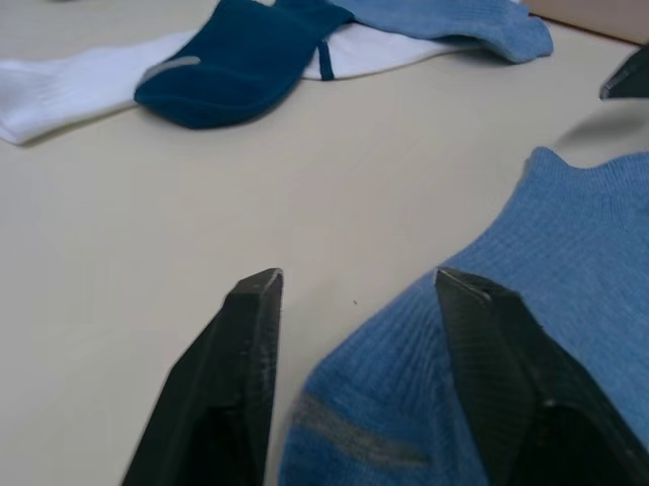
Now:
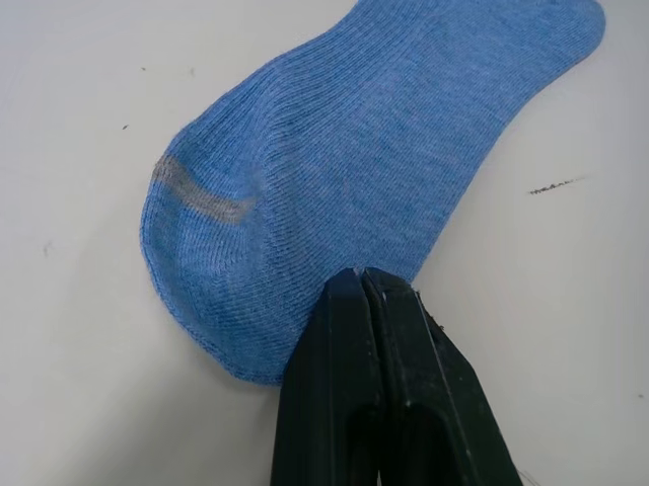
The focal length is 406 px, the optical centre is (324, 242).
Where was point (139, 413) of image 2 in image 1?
out of view
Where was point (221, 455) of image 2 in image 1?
out of view
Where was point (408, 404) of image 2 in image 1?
on the gripper
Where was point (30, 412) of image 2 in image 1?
out of view
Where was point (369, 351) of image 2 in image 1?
on the gripper
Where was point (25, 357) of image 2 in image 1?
out of view
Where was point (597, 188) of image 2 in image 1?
out of view
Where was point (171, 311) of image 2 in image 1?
out of view
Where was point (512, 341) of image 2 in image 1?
out of view
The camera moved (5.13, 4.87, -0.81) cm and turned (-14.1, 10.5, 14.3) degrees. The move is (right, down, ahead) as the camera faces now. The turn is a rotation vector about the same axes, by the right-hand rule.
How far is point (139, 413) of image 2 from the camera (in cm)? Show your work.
Same point in image 1: out of view, so can't triangulate
Depth by eye: about 8.7 cm
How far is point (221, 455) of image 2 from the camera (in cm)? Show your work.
Same point in image 1: out of view, so can't triangulate
Depth by eye: about 8.3 cm
